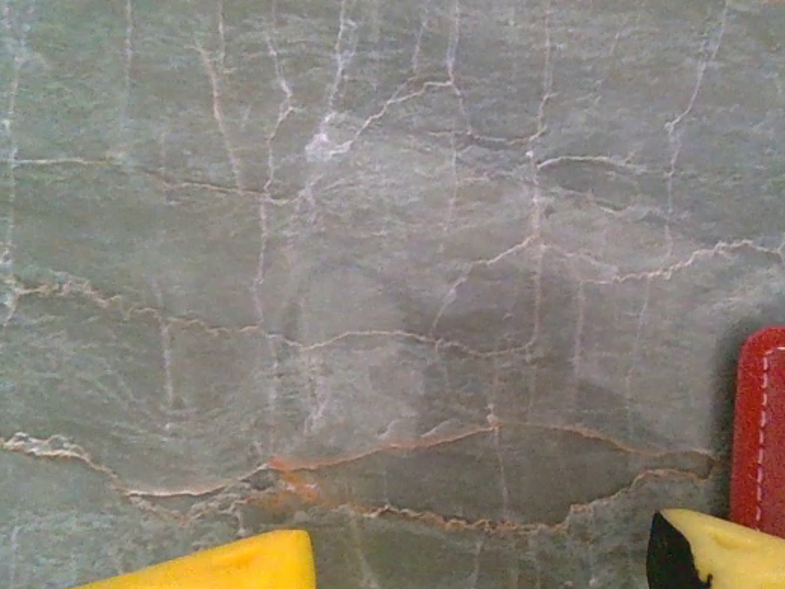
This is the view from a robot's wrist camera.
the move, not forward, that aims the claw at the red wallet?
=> 4.9 centimeters to the right, then 2.5 centimeters up.
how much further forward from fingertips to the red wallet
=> 1.5 centimeters.
